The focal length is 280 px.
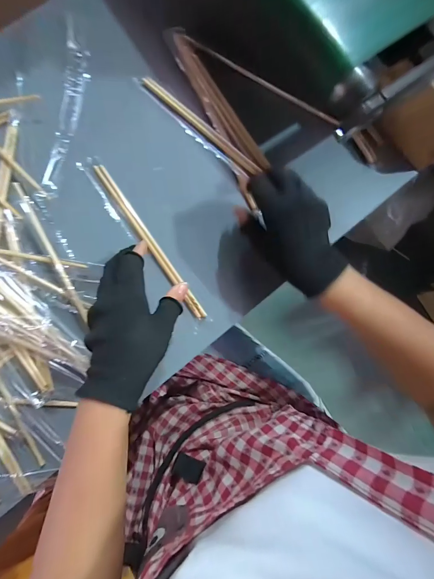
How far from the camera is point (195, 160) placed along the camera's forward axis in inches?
15.29

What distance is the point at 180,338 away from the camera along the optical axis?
14.34 inches

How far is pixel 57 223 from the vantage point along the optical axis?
0.344 meters

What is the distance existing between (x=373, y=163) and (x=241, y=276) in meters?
0.247

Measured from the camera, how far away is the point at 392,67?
1.132 feet

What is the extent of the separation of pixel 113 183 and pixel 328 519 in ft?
1.335

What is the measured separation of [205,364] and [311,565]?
27.7cm

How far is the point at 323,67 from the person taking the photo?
283mm

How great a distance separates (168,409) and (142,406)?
0.060 m

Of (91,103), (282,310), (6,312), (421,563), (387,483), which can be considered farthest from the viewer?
(282,310)

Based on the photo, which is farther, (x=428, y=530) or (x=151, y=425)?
(x=151, y=425)

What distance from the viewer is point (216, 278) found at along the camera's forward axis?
379 millimetres

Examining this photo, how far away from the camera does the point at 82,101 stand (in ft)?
1.237

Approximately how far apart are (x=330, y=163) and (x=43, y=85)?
16.79 inches

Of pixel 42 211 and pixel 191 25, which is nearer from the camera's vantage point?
pixel 42 211

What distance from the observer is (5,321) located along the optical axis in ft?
1.060

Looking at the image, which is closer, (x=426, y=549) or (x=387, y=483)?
(x=426, y=549)

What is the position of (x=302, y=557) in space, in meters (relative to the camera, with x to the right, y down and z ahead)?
(0.054, 0.170, 0.179)

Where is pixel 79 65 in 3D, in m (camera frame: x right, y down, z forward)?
(-0.183, -0.298, 0.377)

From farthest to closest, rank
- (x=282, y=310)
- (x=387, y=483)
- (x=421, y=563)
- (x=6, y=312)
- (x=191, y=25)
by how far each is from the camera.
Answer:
1. (x=282, y=310)
2. (x=191, y=25)
3. (x=6, y=312)
4. (x=387, y=483)
5. (x=421, y=563)

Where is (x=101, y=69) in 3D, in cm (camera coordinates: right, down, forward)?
(-15.6, -29.6, 38.2)

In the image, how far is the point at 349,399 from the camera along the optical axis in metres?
0.893

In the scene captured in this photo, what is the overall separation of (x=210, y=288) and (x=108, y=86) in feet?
0.997
